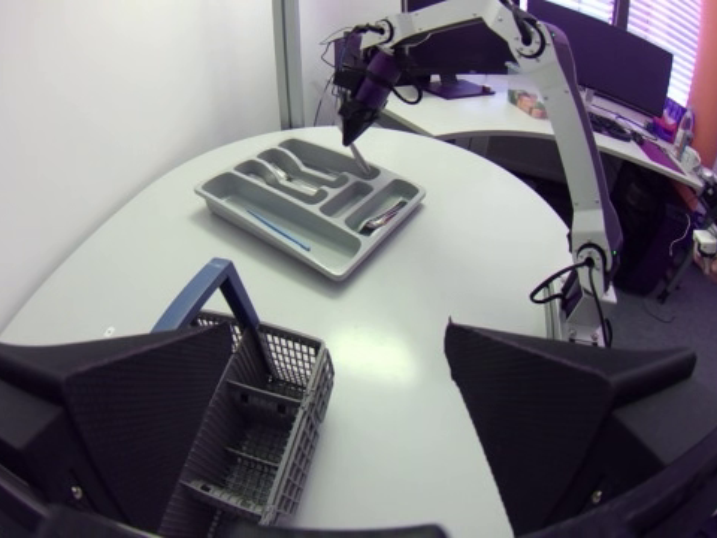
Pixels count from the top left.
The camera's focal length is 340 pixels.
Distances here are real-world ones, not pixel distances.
Q1. how far pixel (x=375, y=401) from pixel (x=292, y=504)
A1. 16.4 cm.

Q2. how far pixel (x=160, y=160) from pixel (x=333, y=280)
A2. 61.6 cm.

Q3. how far pixel (x=593, y=265) from pixel (x=166, y=317)
A3. 44.0 cm.

Q4. More than 56 cm between the camera and pixel (x=292, y=504)? Return a boolean.
A4. False

Q5. Let me know the depth of pixel (x=160, y=160).
A5. 74.8 cm.

